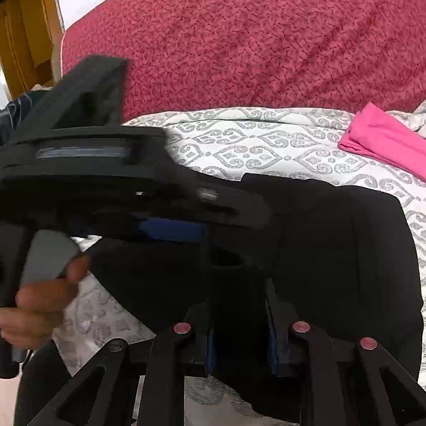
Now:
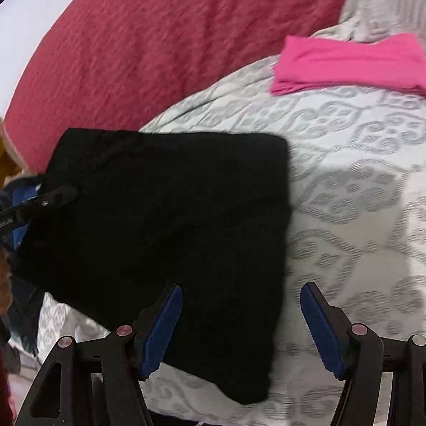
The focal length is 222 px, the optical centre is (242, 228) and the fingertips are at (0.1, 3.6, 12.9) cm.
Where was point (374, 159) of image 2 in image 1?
[416, 244]
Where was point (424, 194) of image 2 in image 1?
out of view
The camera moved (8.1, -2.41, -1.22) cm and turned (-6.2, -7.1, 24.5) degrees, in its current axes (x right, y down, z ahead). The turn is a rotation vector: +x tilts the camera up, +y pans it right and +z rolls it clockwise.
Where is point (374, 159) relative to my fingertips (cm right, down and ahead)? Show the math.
In image 1: (416, 244)
Lens distortion: too large to triangulate
Depth ≈ 18.1 cm
Right of the camera ≈ 12.9 cm
Down from the camera ≈ -6.8 cm
From the fingertips = (right, down, depth) − fingertips = (12.9, -6.8, 18.1) − (0.1, 3.6, 12.9) = (12.8, -10.4, 5.2) cm
Between the fingers? no
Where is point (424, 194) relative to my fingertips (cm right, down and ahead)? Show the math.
In image 1: out of view, so can't triangulate
Depth ≈ 13.8 cm
Right of the camera ≈ 15.3 cm
Down from the camera ≈ -2.9 cm
From the fingertips = (right, down, depth) − fingertips = (15.3, -2.9, 13.8) − (0.1, 3.6, 12.9) = (15.2, -6.5, 0.9) cm
Between the fingers? no
